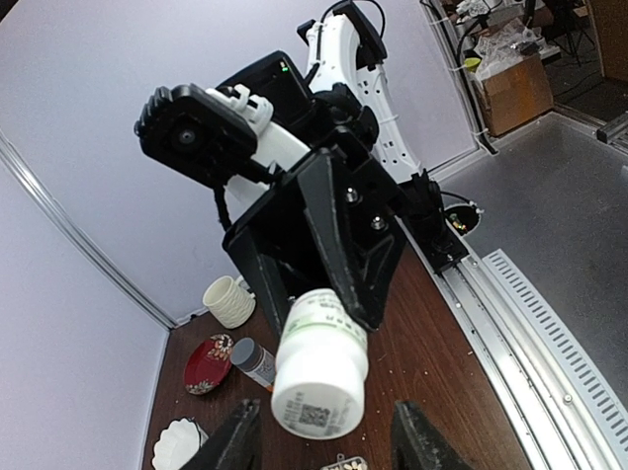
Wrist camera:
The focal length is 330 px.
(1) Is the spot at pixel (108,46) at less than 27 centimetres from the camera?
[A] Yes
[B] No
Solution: [B]
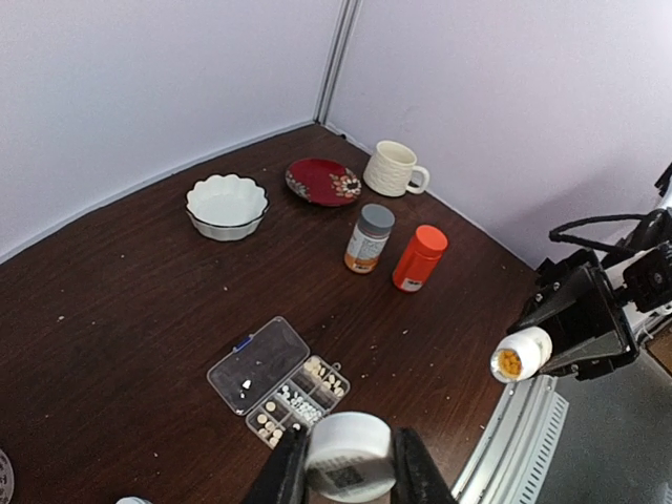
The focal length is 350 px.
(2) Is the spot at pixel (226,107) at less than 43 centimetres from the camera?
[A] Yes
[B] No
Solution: [B]
